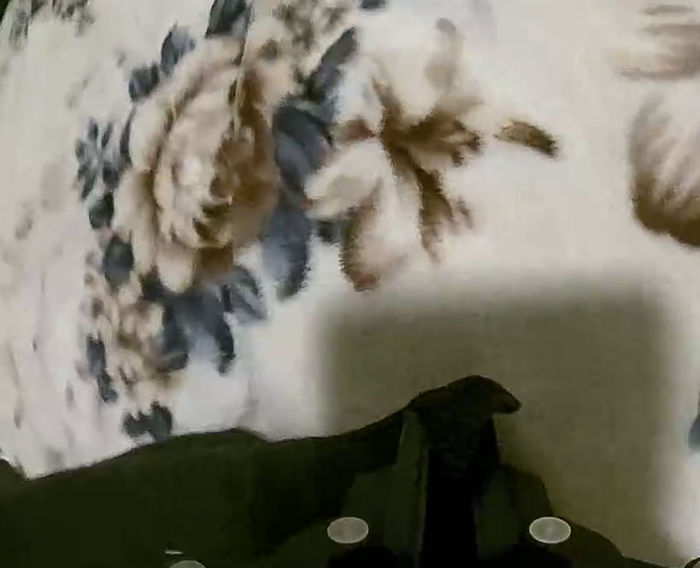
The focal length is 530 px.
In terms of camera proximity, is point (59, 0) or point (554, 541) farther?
point (59, 0)

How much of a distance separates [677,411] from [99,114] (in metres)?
0.259

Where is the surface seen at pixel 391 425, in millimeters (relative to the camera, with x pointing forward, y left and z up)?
(136, -10, -38)

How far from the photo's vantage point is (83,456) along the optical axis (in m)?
0.213

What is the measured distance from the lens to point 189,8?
0.659ft

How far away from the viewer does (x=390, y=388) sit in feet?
0.447

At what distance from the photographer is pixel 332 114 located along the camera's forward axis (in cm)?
15.6

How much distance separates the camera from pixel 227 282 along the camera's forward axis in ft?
0.564

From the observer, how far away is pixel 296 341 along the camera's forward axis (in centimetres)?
15.4

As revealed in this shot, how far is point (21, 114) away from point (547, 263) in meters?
0.318

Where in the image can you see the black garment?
(177, 488)

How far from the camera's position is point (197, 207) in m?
0.185

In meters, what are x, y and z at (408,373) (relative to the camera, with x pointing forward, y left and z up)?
(0.134, -0.015, -0.023)

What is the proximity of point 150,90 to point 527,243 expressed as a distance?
17.6 cm

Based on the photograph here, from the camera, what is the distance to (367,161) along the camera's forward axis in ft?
0.485

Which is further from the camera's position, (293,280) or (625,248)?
(293,280)

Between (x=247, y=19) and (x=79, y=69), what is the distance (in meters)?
0.120

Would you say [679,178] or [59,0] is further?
[59,0]
